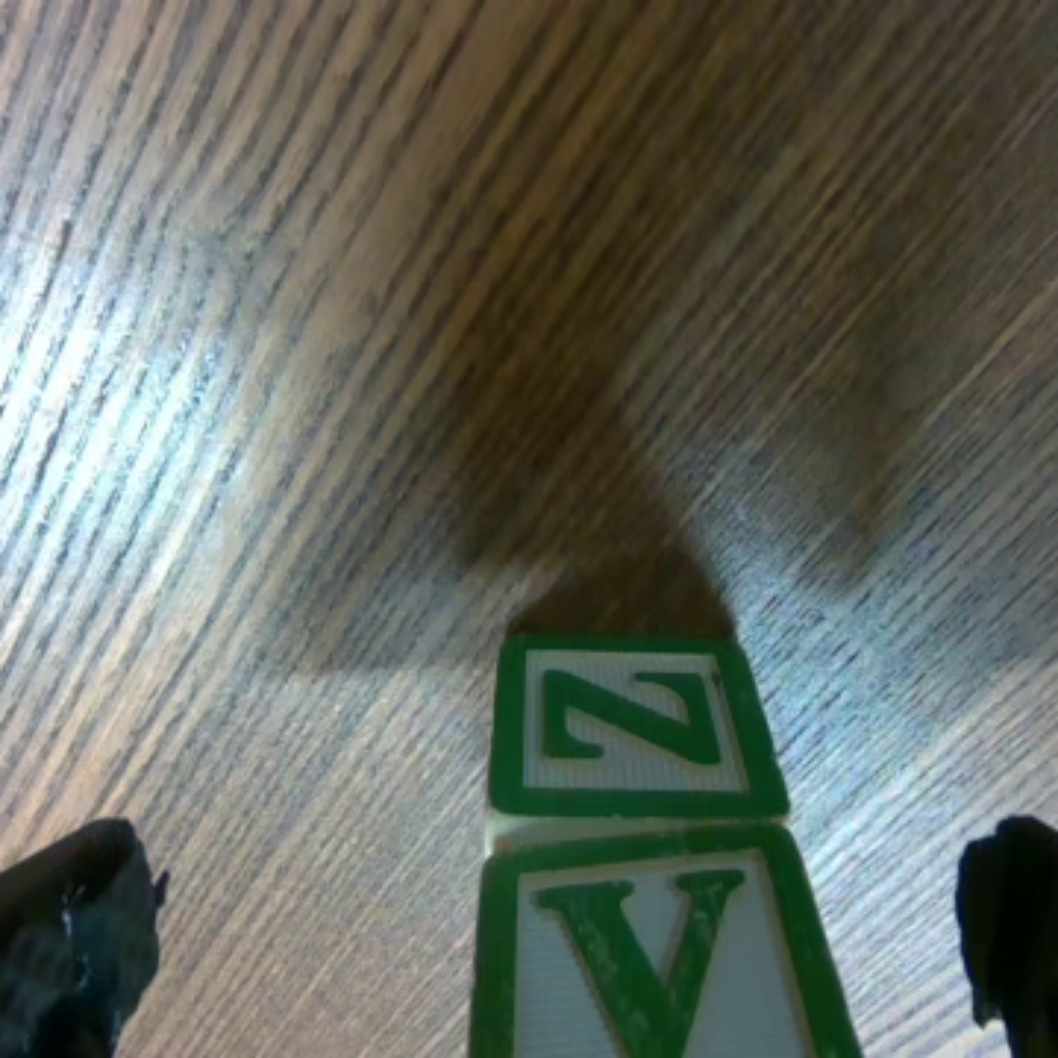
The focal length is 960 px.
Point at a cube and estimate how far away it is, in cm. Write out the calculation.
Pixel: (650, 936)
Edges: (477, 940), (824, 940)
Size in pixels = 824 − 477 = 347 px
Real size ≈ 3.0 cm
Depth = focal length × real size / size in pixels = 960 × 3.0 / 347 = 8.3 cm
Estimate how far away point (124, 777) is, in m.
0.130
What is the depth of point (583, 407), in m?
0.104
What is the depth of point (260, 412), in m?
0.104
